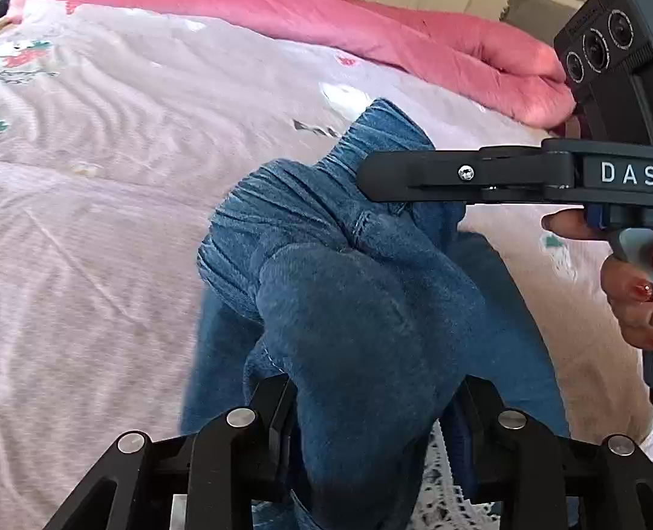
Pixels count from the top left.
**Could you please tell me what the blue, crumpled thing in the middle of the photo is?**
A denim garment

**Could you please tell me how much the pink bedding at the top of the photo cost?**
I'm sorry, but I can't tell its price from the photo.

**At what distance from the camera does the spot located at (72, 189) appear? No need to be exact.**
Depth: 227 mm.

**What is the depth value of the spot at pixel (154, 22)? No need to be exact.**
Its depth is about 515 mm.

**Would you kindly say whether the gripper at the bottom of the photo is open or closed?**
Open

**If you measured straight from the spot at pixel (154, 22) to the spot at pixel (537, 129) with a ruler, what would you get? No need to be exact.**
I'd say 1035 mm.

